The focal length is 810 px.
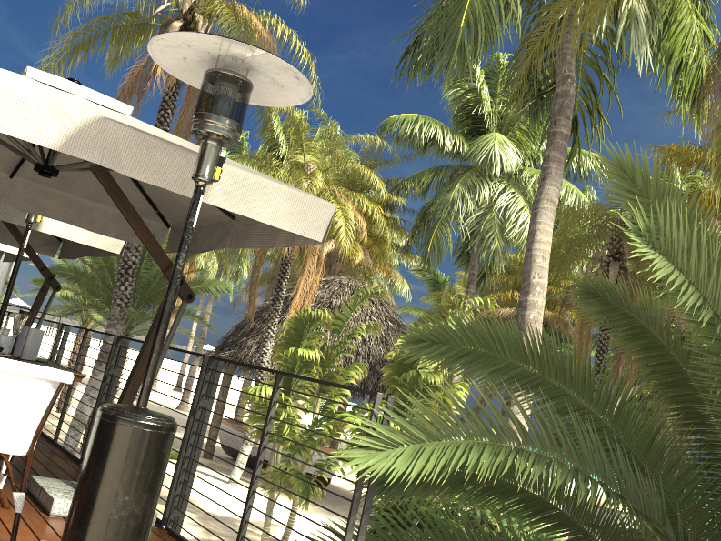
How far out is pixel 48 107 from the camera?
3338mm

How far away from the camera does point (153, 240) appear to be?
189 inches

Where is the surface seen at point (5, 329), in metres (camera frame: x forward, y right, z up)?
(4.29, -1.90, -0.32)

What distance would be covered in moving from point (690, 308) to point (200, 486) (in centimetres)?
1573

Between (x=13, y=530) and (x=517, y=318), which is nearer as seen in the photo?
(x=13, y=530)

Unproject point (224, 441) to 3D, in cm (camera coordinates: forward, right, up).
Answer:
(2593, -436, -546)

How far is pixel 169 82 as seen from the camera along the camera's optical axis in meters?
17.1

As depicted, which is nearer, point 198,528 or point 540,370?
point 540,370

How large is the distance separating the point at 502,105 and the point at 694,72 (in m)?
16.9

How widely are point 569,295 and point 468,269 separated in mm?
26067

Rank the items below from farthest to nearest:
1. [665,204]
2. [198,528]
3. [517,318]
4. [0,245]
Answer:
[198,528], [517,318], [0,245], [665,204]

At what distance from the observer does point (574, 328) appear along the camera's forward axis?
33077mm

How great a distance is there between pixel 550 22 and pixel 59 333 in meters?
5.33

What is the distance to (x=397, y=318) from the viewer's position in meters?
23.8

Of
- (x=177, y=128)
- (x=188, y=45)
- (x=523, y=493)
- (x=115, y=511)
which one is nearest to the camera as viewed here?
(x=115, y=511)

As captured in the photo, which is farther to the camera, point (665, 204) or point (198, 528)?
point (198, 528)

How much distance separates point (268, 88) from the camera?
3.47 meters

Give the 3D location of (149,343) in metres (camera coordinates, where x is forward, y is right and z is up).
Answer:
(4.77, -1.25, -0.43)

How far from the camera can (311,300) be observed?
20978 millimetres

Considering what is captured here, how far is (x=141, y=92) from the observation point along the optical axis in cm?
1929

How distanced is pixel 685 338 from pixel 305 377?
8.16 feet

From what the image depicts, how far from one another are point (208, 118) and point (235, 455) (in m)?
23.4

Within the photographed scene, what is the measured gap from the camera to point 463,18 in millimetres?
11301
